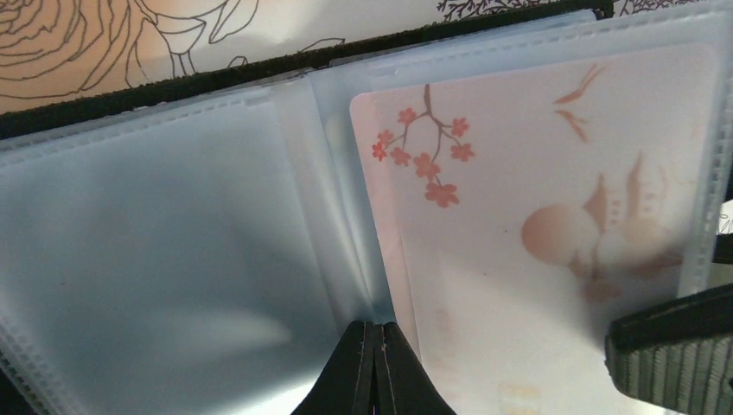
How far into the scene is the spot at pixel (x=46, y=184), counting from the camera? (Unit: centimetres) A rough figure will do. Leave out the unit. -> 6
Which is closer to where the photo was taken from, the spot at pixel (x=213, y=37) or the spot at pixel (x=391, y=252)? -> spot at pixel (x=213, y=37)
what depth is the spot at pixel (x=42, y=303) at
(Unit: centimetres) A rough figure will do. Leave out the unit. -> 7
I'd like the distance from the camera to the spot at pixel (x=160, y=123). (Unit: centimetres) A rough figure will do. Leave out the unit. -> 7
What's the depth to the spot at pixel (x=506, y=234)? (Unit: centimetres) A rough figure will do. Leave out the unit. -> 8
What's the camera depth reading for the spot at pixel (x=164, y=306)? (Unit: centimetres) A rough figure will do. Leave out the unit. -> 7
